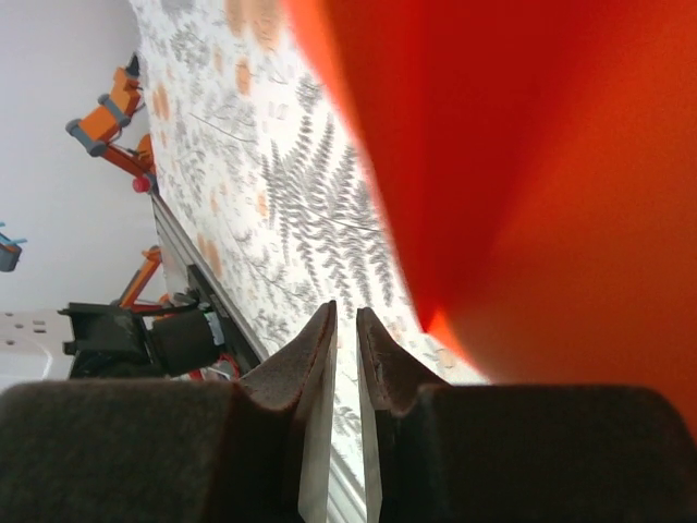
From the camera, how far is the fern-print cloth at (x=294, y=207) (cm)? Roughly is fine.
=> roughly 25 centimetres
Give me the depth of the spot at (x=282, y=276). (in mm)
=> roughly 290 millimetres
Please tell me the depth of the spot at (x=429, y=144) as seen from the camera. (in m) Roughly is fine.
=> roughly 0.15 metres
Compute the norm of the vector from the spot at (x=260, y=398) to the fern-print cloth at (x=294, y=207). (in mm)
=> roughly 188 millimetres
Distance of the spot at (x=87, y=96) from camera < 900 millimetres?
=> yes
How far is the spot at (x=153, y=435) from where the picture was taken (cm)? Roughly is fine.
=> roughly 3 centimetres
